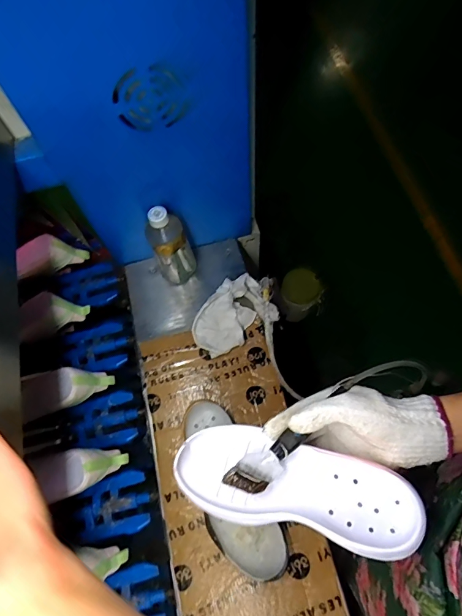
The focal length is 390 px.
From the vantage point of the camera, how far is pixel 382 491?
36.5 cm

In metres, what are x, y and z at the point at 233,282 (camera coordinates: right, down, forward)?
(0.005, -0.047, 0.725)

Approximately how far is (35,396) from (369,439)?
557 mm

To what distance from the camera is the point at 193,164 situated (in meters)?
0.610

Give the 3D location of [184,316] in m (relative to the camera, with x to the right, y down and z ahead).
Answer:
(-0.088, 0.017, 0.742)

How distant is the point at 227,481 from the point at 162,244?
0.396 metres

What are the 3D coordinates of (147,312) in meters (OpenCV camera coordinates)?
(-0.161, 0.009, 0.748)

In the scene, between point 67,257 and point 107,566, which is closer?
point 107,566

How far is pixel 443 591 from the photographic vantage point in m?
0.343

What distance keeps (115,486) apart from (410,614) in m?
0.465

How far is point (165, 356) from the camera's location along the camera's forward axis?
2.291 ft

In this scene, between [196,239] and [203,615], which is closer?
[203,615]

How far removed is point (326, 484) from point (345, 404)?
82 millimetres

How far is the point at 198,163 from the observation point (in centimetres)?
61.1

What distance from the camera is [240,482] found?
37.2cm

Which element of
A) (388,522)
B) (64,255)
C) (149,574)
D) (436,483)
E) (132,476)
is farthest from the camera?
(64,255)

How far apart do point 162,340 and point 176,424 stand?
15.2cm

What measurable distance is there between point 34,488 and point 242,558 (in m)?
0.395

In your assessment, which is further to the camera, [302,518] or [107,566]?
[107,566]

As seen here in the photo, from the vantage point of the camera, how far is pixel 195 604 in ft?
1.816

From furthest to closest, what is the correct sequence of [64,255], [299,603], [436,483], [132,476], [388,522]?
[64,255] > [132,476] > [299,603] > [436,483] > [388,522]

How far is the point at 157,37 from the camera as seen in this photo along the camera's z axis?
1.440 ft

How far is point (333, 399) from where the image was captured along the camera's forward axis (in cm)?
37.5
